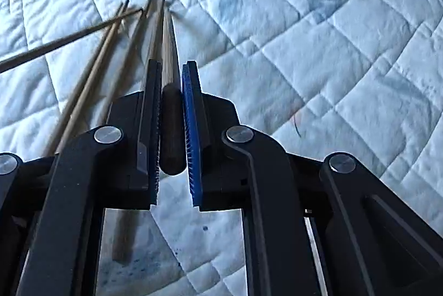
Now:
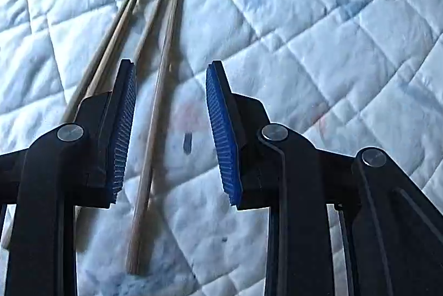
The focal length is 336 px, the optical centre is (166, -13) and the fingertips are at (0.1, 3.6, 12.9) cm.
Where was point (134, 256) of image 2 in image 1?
[118, 244]
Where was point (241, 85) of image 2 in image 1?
[217, 88]
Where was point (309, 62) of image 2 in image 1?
[282, 63]
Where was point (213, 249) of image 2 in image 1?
[195, 237]
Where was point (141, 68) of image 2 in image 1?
[125, 79]
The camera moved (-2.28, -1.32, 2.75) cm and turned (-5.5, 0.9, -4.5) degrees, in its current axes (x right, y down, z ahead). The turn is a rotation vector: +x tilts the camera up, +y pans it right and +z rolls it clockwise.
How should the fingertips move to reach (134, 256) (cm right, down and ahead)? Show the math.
Same point in image 1: (118, 244)
Lens distortion: too large to triangulate
Depth by eye ≈ 13.9 cm
Right of the camera ≈ -1.8 cm
Down from the camera ≈ 14.7 cm
Offset = (right, down, depth) - fingertips = (-1.8, 14.7, 13.9) - (0.1, 3.6, 12.9) = (-1.9, 11.1, 1.0) cm
Would closing now pinch that exact spot? no
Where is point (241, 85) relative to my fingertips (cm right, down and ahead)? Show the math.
Same point in image 1: (217, 88)
Lens distortion: small
Without the rotation = (217, 88) rotated by (5.5, -0.9, 4.5) degrees = (204, 57)
Disparity in x = 204 - 241 = -37 px
Pixels from centre = 204 - 166 = 38 px
Depth = (focal length * move right - pixels from centre * move ahead) / disparity = (336 * (-2.28) - 38 * 2.75) / (-37) = (-766.08 - 104.5) / (-37) = -870.58 / (-37) = 23.5 cm
Right of the camera ≈ 5.5 cm
Down from the camera ≈ 7.2 cm
Offset = (right, down, depth) - fingertips = (5.5, 7.2, 23.5) - (0.1, 3.6, 12.9) = (5.4, 3.6, 10.6) cm
Would closing now pinch that exact spot? no
